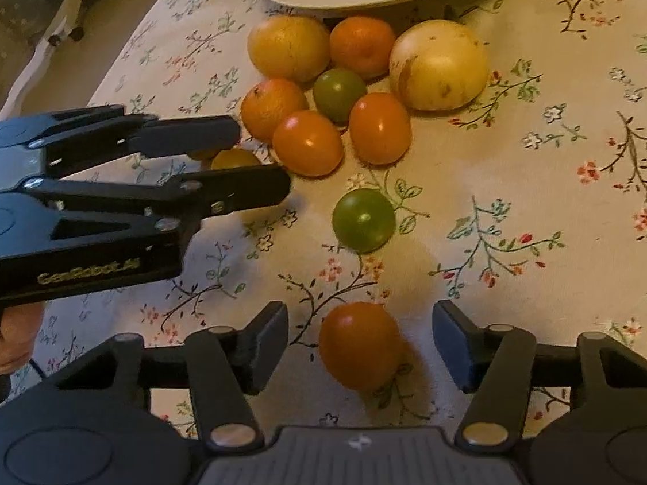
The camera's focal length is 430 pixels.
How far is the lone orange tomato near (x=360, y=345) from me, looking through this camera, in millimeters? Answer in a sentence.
The lone orange tomato near (x=360, y=345) is at a depth of 153 mm.
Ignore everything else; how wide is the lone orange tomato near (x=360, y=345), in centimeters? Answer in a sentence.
To fit around the lone orange tomato near (x=360, y=345), the fingers should spread 3.3 cm.
